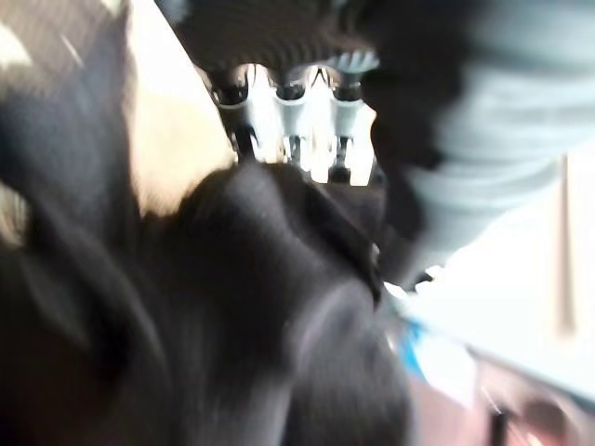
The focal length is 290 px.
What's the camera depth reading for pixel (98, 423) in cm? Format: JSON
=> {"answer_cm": 6.7}
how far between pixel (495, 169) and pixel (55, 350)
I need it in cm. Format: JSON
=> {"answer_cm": 11.1}
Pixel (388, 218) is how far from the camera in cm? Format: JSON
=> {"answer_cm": 8.6}
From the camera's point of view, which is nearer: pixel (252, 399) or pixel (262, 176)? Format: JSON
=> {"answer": "pixel (252, 399)"}
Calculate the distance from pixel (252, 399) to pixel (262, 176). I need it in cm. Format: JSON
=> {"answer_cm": 6.2}
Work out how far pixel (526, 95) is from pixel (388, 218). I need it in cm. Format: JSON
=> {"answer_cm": 4.3}
